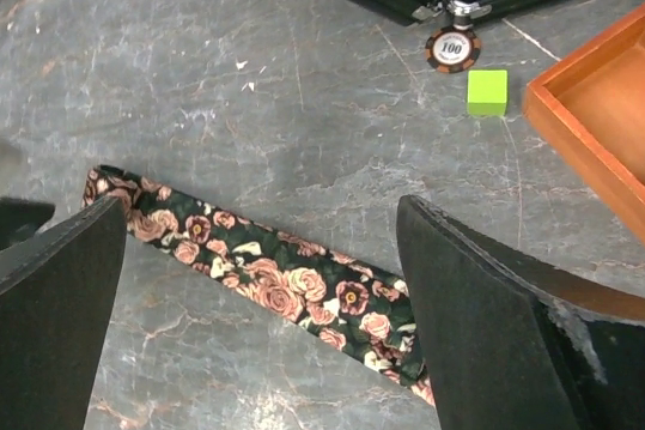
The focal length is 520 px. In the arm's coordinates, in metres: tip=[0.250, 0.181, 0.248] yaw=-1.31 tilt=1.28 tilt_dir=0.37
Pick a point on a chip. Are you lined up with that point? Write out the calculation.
Chip: pixel (452, 44)
Going straight down, the gripper lands at: (385, 287)
Gap right in the picture ≈ 0.066 m
Gap up in the picture ≈ 0.177 m
Picture right, in the arm's axes = (cos(yaw), sin(yaw)) = (cos(-1.31), sin(-1.31)) = (0.258, -0.966)
Picture up, in the arm's axes = (-sin(yaw), cos(yaw)) = (0.966, 0.258)
Move = gap right × picture right + gap up × picture up = 0.066 × (0.258, -0.966) + 0.177 × (0.966, 0.258) = (0.188, -0.018) m
New position = tip + move = (0.250, 0.181) + (0.188, -0.018) = (0.438, 0.163) m
Distance to move = √(0.188² + (-0.018)²) = 0.189 m
Lined up (within 0.02 m)? 0.189 ≥ 0.02, so no
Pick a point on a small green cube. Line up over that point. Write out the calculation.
Small green cube: pixel (488, 80)
Going straight down, the gripper lands at: (385, 287)
Gap right in the picture ≈ 0.084 m
Gap up in the picture ≈ 0.132 m
Picture right, in the arm's axes = (cos(yaw), sin(yaw)) = (cos(-1.31), sin(-1.31)) = (0.258, -0.966)
Picture up, in the arm's axes = (-sin(yaw), cos(yaw)) = (0.966, 0.258)
Move = gap right × picture right + gap up × picture up = 0.084 × (0.258, -0.966) + 0.132 × (0.966, 0.258) = (0.149, -0.047) m
New position = tip + move = (0.250, 0.181) + (0.149, -0.047) = (0.399, 0.134) m
Distance to move = √(0.149² + (-0.047)²) = 0.156 m
Lined up before moving (within 0.02 m)? 0.156 ≥ 0.02, so no
